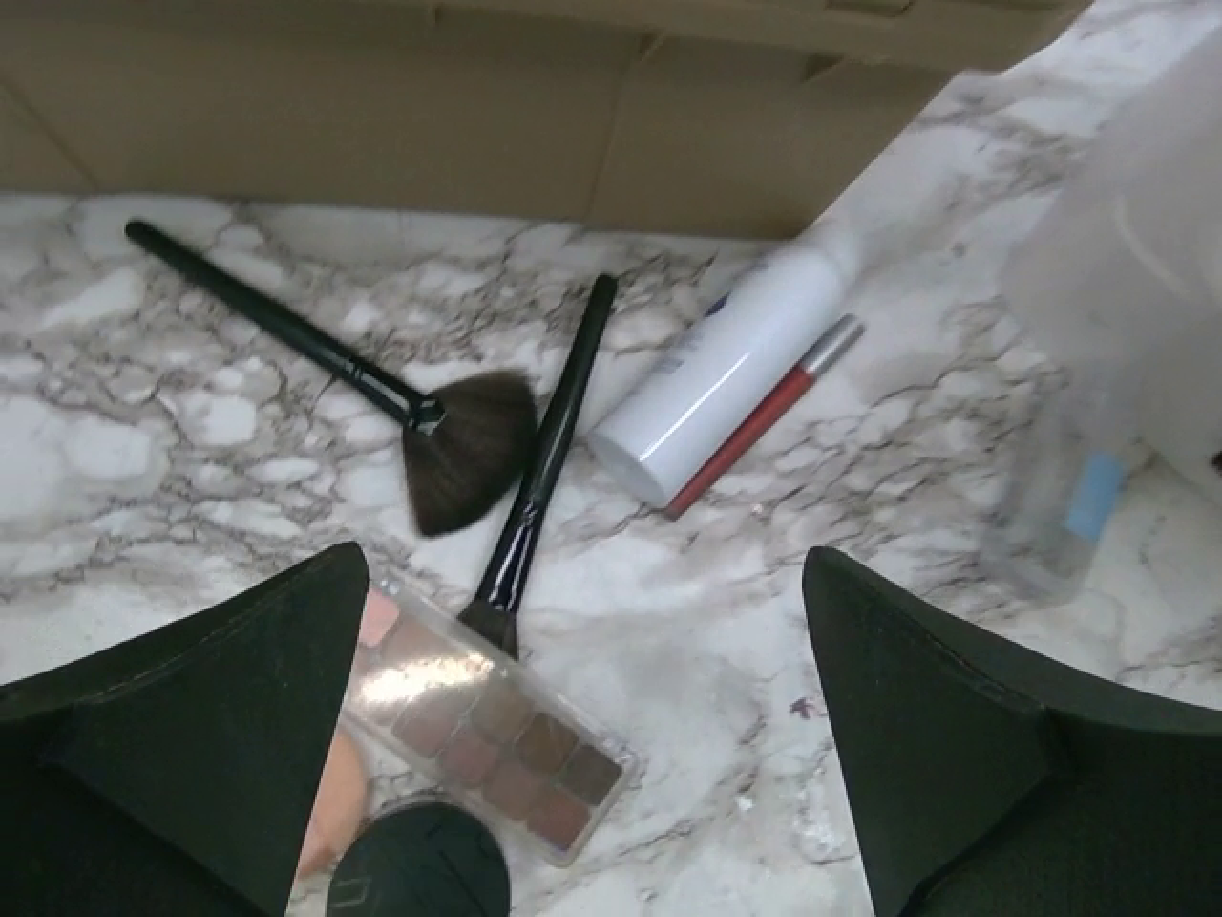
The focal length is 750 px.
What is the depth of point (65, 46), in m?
0.221
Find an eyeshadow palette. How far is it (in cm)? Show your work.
Position in the image: (440, 696)
Endpoints: (435, 779), (516, 663)
Apparent size = sqrt((516 - 435)^2 + (779 - 663)^2) = 141 px
Actual size: about 5.2 cm
Distance = focal length * actual size / apparent size = 750 * 5.2 / 141 = 27.7 cm
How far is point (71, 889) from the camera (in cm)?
7.1
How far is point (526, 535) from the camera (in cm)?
30.6
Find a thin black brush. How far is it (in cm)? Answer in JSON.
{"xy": [468, 430], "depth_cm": 31.1}
